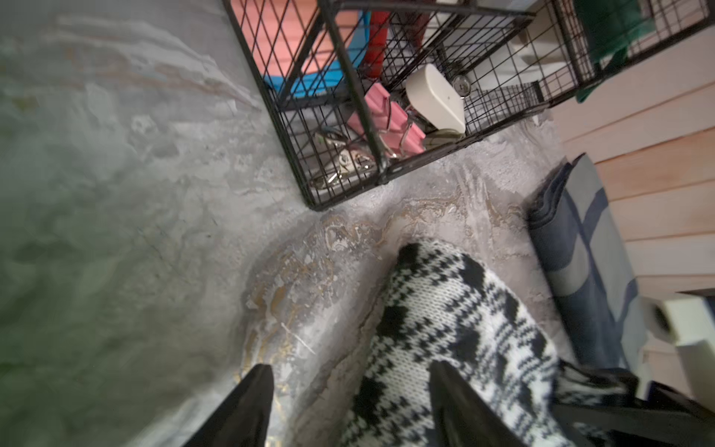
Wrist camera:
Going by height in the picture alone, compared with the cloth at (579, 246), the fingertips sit lower.
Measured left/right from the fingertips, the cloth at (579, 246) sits 10.8 inches to the right.
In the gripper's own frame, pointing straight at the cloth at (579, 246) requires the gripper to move down.
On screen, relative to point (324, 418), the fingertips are higher.
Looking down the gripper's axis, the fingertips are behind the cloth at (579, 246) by 7.7 inches.
